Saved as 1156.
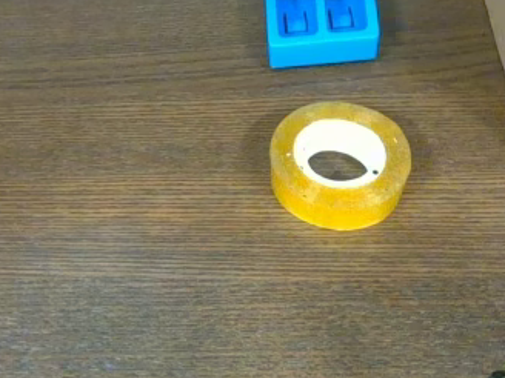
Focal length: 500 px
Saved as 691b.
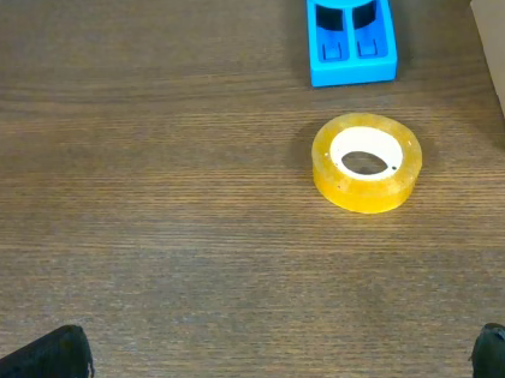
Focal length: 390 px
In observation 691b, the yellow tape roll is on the right.
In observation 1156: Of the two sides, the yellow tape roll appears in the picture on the right.
